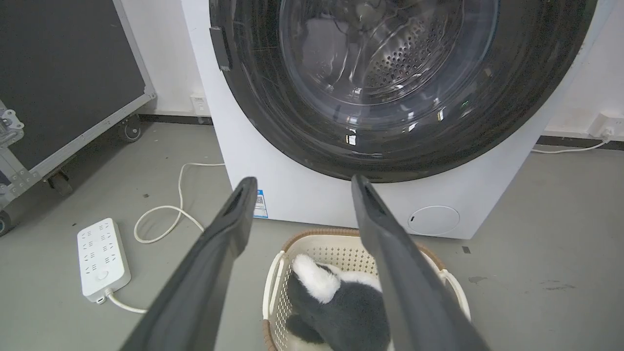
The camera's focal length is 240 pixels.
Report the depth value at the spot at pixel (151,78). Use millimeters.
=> Looks like 1054 mm.
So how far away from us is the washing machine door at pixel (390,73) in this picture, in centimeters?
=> About 40.8 cm from the camera.
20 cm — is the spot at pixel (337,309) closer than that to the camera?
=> Nope.
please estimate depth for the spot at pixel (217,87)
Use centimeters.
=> Its depth is about 42.7 cm.
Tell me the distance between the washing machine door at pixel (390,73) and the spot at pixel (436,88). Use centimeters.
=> Around 8.1 cm, point to point.
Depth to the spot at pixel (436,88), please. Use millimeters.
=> Its depth is about 400 mm.
